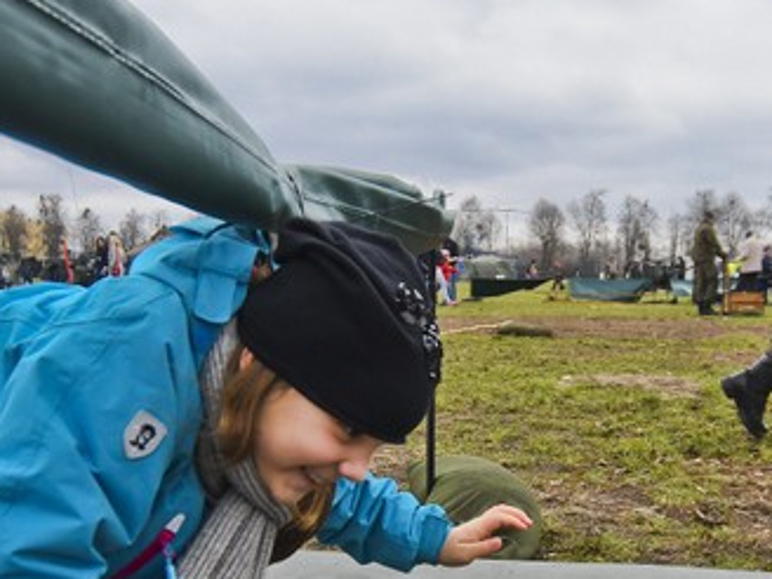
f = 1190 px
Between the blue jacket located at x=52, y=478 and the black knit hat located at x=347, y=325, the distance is 12 inches.
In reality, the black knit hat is 7 inches wide.
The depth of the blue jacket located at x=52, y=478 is 42 inches.
